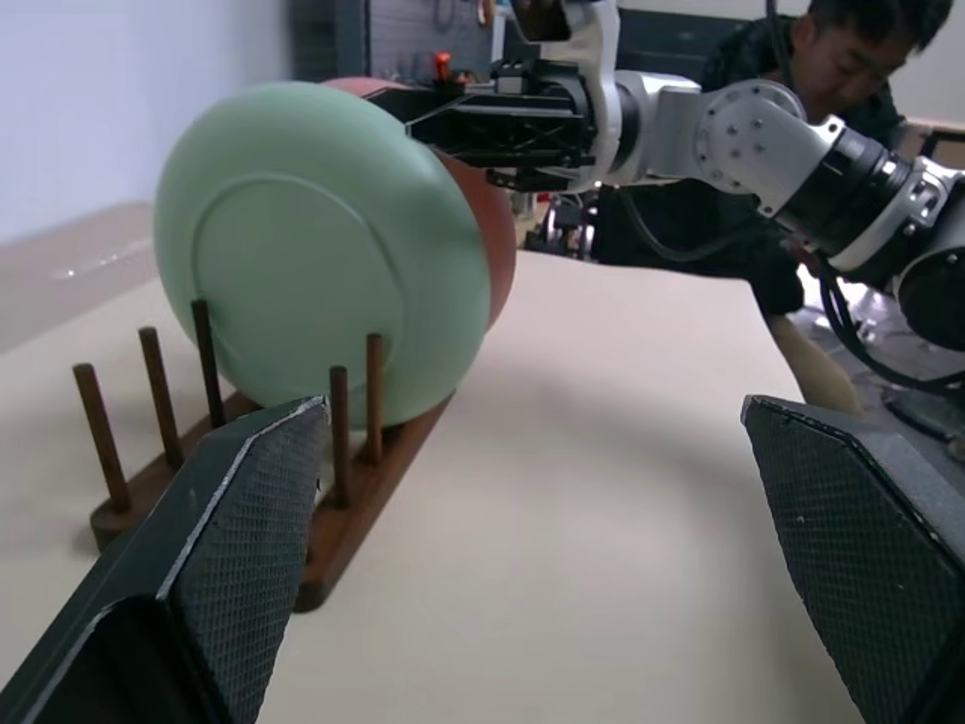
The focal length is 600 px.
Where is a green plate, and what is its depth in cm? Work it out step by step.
Position in the image: (320, 230)
Edge pixels: (203, 115), (440, 398)
Size in the image = √((440 - 203)² + (398 - 115)²) = 369 px
Physical size ≈ 18.1 cm
Depth = focal length · physical size / size in the image = 600 · 18.1 / 369 = 29.4 cm
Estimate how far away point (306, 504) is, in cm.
9.1
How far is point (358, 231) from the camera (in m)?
0.275
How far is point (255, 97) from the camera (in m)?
0.267
